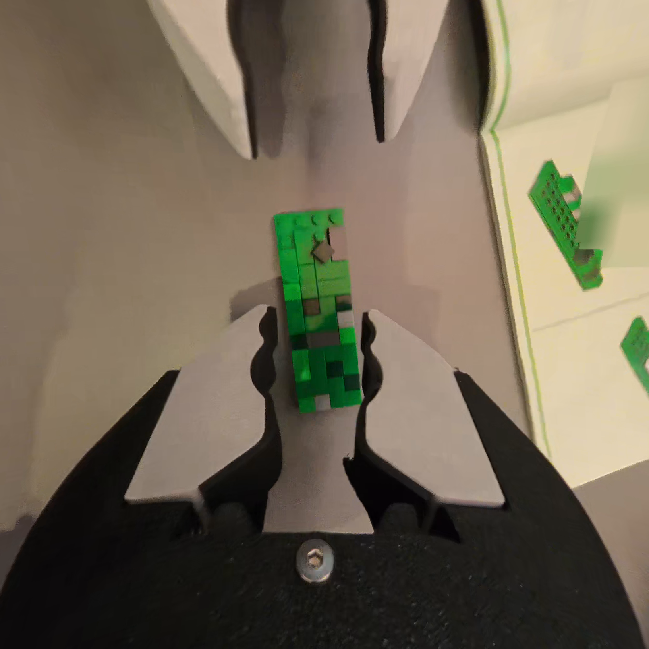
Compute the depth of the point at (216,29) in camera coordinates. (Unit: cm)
8.7 centimetres
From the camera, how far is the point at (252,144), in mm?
111 millimetres
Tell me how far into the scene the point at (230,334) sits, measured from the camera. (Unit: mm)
107 millimetres
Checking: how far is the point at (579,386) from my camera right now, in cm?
18.3 centimetres
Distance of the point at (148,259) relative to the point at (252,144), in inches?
3.0 inches
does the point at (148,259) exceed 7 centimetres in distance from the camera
yes
